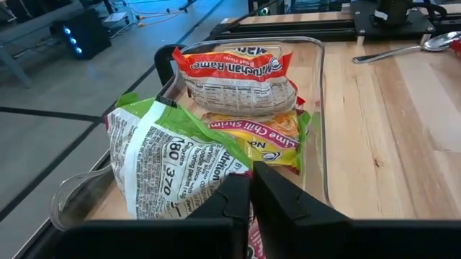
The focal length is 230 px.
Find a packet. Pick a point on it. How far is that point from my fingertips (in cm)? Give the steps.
Where the fingertips would meet: at (253, 172), depth: about 11.0 cm
Packet: at (238, 82), depth: about 23.2 cm
Forward = object depth - fingertip depth = 23.2 - 11.0 = 12.2 cm
Right of the fingertips: about -0.4 cm
Down from the fingertips: about -6.8 cm
Straight-line distance = sqrt(forward^2 + right^2 + down^2) = sqrt(12.2^2 + (-0.4)^2 + (-6.8)^2) = 14.0 cm
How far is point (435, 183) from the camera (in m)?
0.226
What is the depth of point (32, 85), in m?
2.656
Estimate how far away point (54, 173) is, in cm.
154.3
